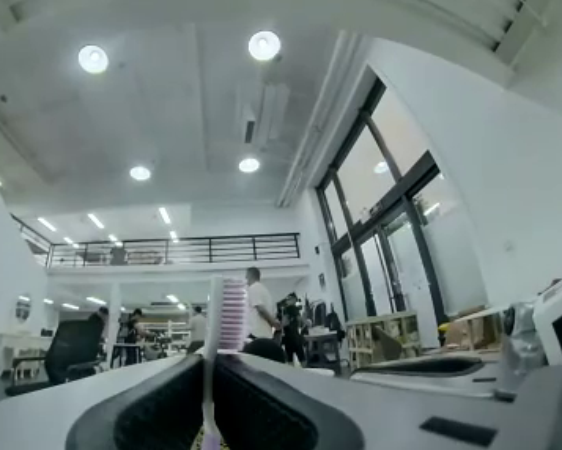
Query: depth from camera for point (274, 252)
Result: 21.3 ft.
Query: Please report the distance between the lens and point (292, 59).
Result: 13.2 ft.
Query: what is distance of point (358, 55) to the camera
Result: 12.0 ft.
Query: depth from camera for point (298, 27)
Result: 11.5 ft.
Query: depth from camera for point (66, 276)
Result: 13.3 ft.
Query: Camera distance of point (18, 192)?
Result: 14.0 ft.
